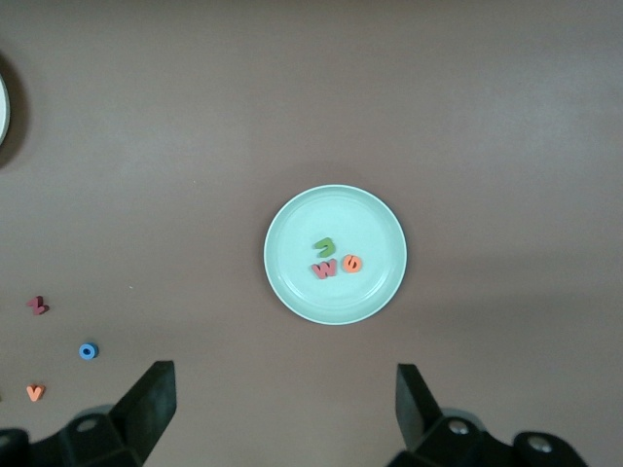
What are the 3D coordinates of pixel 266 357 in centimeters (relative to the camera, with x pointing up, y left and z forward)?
(-18.7, 7.3, 57.3)

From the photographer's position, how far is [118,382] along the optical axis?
1.927 feet

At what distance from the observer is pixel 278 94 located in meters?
0.52

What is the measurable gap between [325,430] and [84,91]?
2.027ft

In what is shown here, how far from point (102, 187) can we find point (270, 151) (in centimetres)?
25.3

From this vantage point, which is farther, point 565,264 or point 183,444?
point 183,444

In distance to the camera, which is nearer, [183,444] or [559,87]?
[559,87]

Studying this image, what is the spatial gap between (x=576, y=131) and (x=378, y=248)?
0.32 meters

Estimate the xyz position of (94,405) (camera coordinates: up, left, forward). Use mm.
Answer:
(-271, 349, 594)

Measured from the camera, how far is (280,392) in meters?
0.58

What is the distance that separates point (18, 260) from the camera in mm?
567

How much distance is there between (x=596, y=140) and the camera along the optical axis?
51.5 centimetres

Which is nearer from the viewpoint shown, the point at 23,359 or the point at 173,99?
the point at 173,99

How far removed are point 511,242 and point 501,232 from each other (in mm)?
21

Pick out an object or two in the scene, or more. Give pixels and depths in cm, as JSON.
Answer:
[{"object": "green plate", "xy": [292, 286], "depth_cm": 54.7}]

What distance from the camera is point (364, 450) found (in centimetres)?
58.6

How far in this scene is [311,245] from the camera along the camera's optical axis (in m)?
0.54

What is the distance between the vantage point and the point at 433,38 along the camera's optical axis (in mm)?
506
